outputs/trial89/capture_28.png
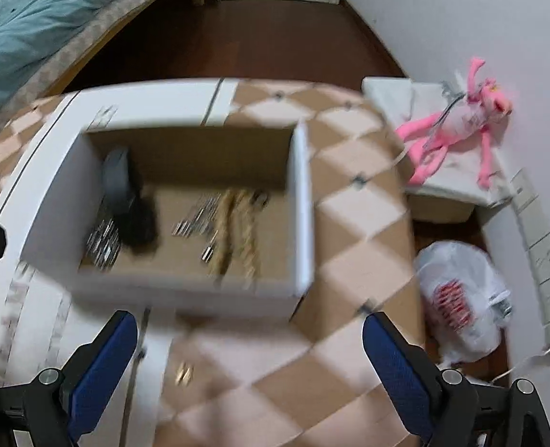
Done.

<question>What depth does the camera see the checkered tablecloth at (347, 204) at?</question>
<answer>9.9 inches</answer>
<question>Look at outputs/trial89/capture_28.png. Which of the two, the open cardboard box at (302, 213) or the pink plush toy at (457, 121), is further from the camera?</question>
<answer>the pink plush toy</answer>
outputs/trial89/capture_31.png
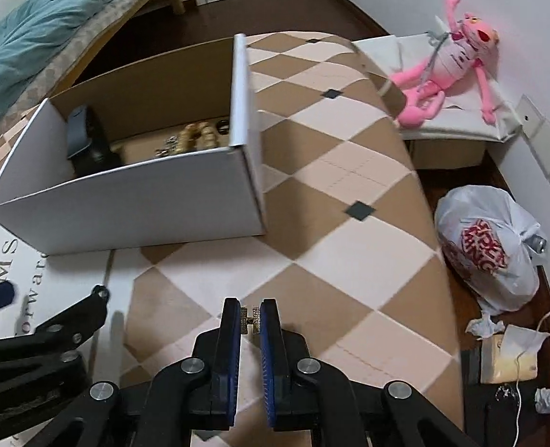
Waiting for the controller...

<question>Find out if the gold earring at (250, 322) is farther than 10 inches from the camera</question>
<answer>no</answer>
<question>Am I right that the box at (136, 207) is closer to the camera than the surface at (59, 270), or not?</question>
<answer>yes</answer>
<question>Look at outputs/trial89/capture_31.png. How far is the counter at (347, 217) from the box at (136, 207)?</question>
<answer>4.6 inches</answer>
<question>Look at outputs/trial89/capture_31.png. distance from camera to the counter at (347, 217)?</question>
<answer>6.7 inches</answer>
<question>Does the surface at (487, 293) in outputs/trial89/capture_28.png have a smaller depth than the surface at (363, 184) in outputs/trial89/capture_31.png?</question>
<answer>no</answer>
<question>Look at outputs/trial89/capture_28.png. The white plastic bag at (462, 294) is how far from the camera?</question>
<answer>19.0 inches</answer>
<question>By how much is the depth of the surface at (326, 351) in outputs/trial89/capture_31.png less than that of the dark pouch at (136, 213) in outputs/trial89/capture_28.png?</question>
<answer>2.5 inches</answer>
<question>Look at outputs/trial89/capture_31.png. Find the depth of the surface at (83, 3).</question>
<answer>22.8 inches</answer>
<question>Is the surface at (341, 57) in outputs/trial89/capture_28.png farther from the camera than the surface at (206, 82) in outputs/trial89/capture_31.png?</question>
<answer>yes</answer>
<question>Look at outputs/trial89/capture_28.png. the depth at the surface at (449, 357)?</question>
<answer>21.9 inches</answer>
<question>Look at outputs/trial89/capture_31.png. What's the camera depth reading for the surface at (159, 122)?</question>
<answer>8.9 inches</answer>
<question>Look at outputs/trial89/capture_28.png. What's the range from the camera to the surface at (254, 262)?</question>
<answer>8.3 inches</answer>
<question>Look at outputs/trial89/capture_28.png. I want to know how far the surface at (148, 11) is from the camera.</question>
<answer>65.0 inches</answer>
